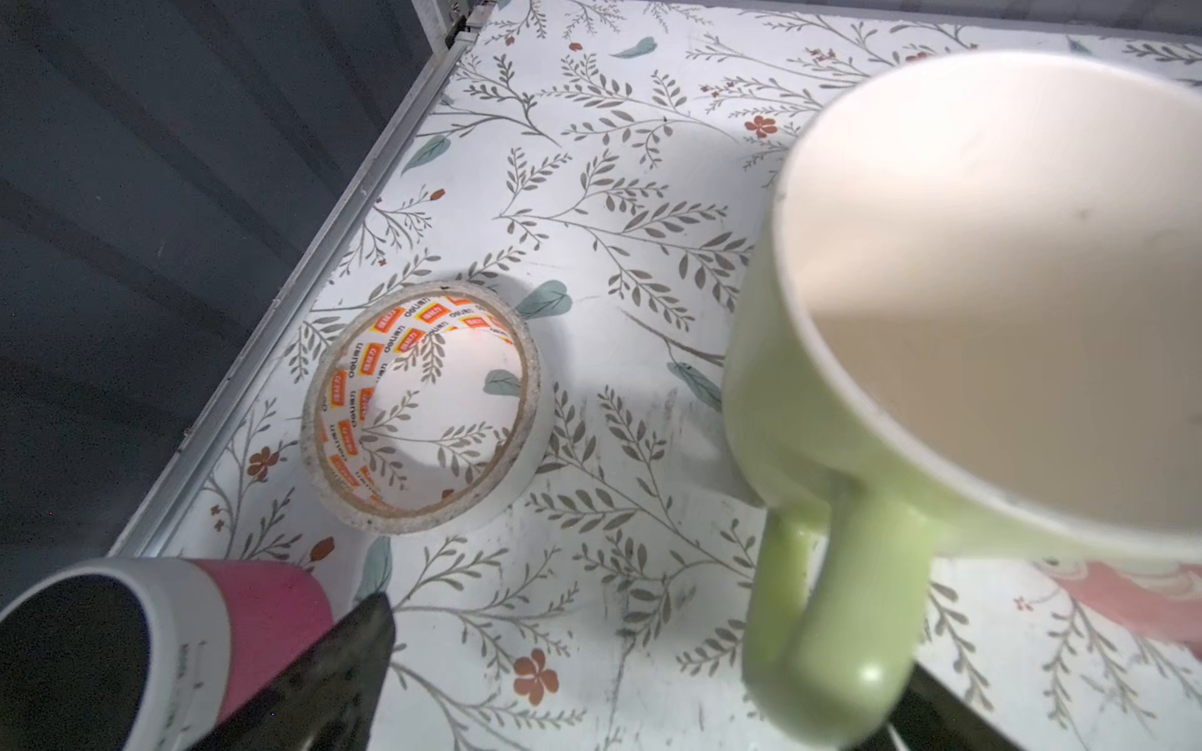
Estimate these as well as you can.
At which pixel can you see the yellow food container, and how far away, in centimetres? This photo doesn't show any yellow food container.
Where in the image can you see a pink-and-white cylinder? <195, 643>
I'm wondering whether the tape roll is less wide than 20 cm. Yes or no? yes
